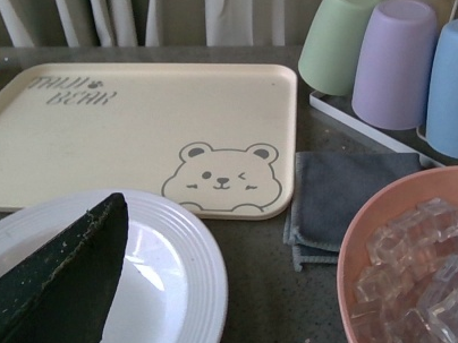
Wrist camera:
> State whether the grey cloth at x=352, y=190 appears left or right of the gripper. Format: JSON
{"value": "right"}
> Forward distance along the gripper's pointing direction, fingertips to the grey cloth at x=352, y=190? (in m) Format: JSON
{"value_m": 0.240}
